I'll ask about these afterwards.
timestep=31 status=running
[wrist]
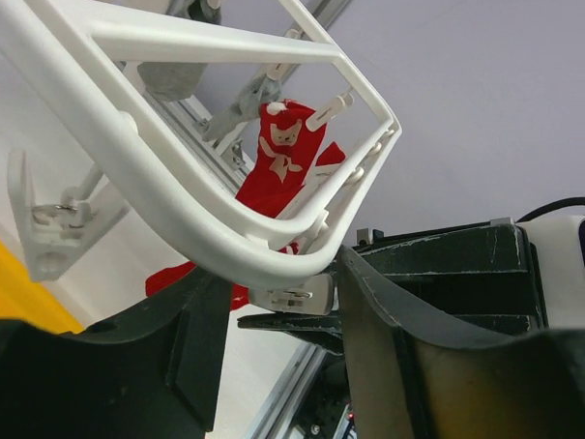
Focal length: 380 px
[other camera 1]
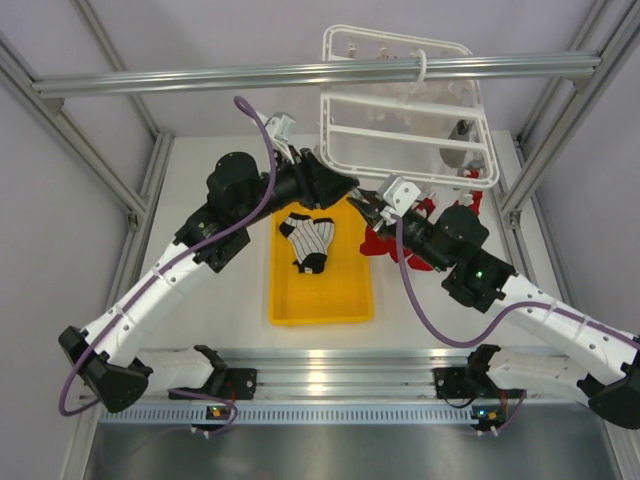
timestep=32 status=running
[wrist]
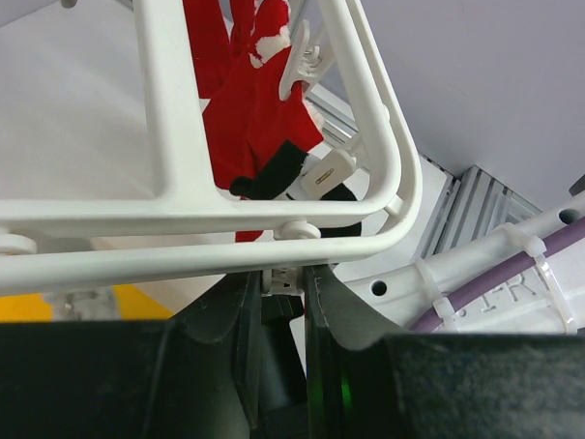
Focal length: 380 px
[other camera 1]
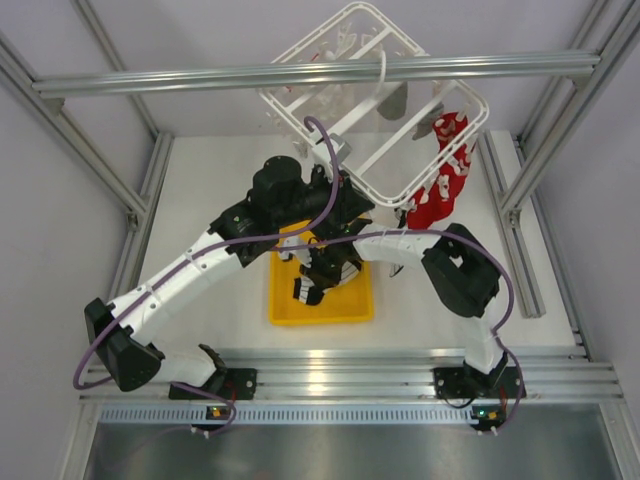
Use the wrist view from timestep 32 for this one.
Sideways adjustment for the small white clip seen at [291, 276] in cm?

The lateral move that lines the hand up with the small white clip seen at [291, 276] is 0.3 centimeters to the right.

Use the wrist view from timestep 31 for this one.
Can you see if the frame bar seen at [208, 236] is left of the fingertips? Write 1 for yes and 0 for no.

1

